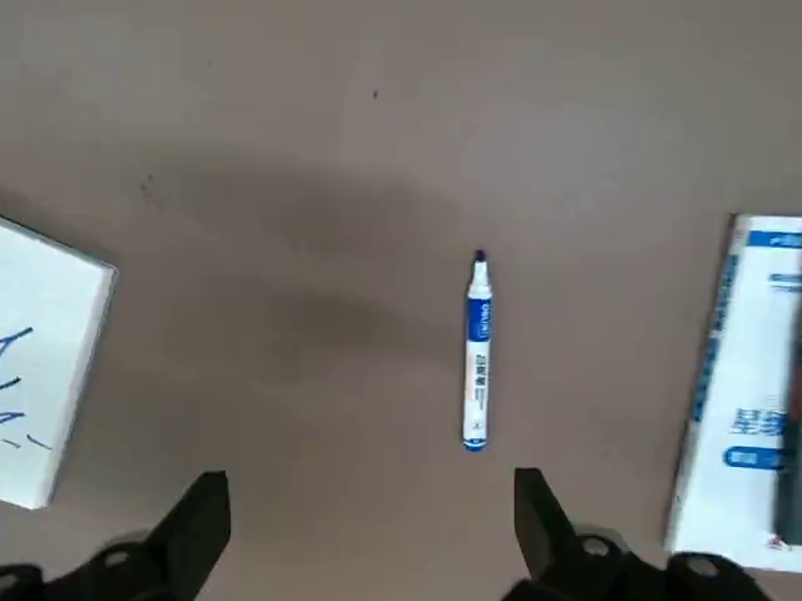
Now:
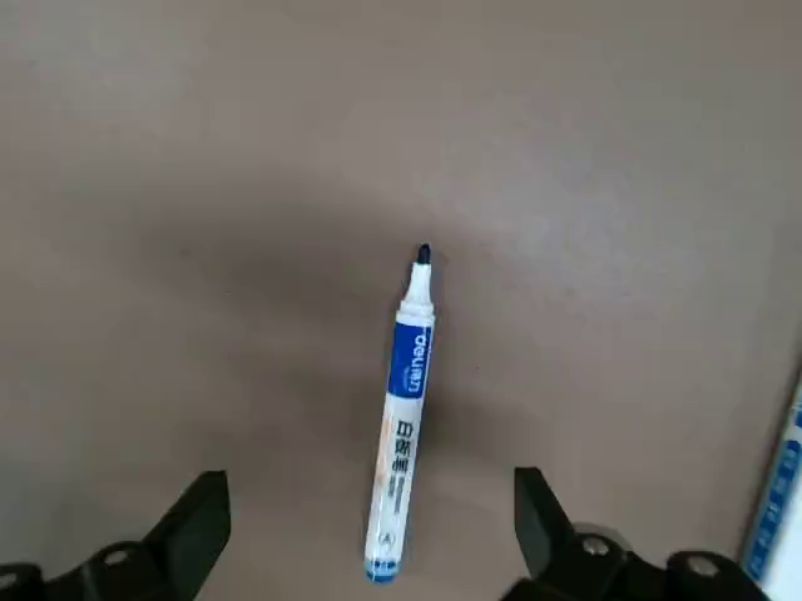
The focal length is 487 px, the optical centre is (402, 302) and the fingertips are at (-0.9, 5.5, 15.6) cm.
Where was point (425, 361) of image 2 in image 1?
[489, 319]
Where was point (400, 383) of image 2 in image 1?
[475, 333]
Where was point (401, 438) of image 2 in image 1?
[479, 366]
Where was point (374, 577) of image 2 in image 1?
[468, 448]
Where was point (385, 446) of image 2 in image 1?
[470, 371]
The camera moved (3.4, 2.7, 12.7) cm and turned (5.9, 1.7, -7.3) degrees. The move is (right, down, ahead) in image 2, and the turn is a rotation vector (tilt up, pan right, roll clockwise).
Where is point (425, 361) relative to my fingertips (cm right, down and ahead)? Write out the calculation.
Match in image 1: (489, 319)
Lens distortion: small
Without the rotation = (489, 319) rotated by (-5.9, -1.7, 7.3) degrees = (469, 379)
Disparity in x = 469 − 425 = 44 px
Pixels from centre = 469 − 402 = 67 px
Depth = (focal length × move right − pixels from centre × move ahead) ÷ disparity = (487 × 3.4 − 67 × 12.7) ÷ 44 = (1655.8 − 850.9) ÷ 44 = 804.9 ÷ 44 = 18.3 cm
Right of the camera = (x − centre x) × depth ÷ focal length = (425 − 402) × 18.3 ÷ 487 = 0.9 cm
Down from the camera = (y − centre y) × depth ÷ focal length = (361 − 302) × 18.3 ÷ 487 = 2.2 cm
Offset = (right, down, depth) − fingertips = (0.9, 2.2, 18.3) − (-0.9, 5.5, 15.6) = (1.8, -3.3, 2.7) cm
Between the fingers? no
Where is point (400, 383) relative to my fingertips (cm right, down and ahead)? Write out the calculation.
Match in image 1: (475, 333)
Lens distortion: small
Without the rotation = (475, 333) rotated by (-5.9, -1.7, 7.3) degrees = (453, 392)
Disparity in x = 453 − 400 = 53 px
Pixels from centre = 453 − 402 = 51 px
Depth = (focal length × move right − pixels from centre × move ahead) ÷ disparity = (487 × 3.4 − 51 × 12.7) ÷ 53 = (1655.8 − 647.7) ÷ 53 = 1008.1 ÷ 53 = 19.0 cm
Right of the camera = (x − centre x) × depth ÷ focal length = (400 − 402) × 19.0 ÷ 487 = -0.1 cm
Down from the camera = (y − centre y) × depth ÷ focal length = (383 − 302) × 19.0 ÷ 487 = 3.2 cm
Offset = (right, down, depth) − fingertips = (-0.1, 3.2, 19.0) − (-0.9, 5.5, 15.6) = (0.8, -2.3, 3.4) cm
Between the fingers? no
